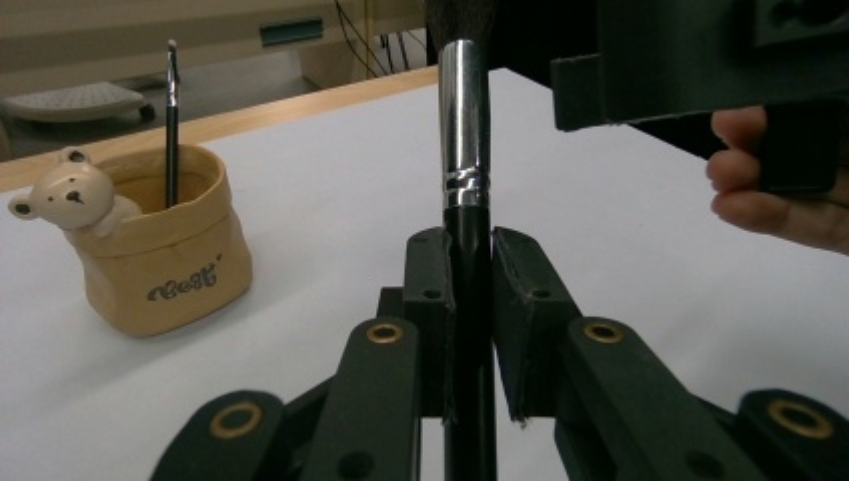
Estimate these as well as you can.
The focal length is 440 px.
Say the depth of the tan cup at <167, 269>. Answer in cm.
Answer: 21.4 centimeters
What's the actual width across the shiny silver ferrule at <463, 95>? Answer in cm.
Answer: 1.0 centimeters
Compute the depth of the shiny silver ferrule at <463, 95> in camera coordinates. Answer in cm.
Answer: 9.6 centimeters
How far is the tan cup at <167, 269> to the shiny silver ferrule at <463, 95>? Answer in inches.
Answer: 7.3 inches
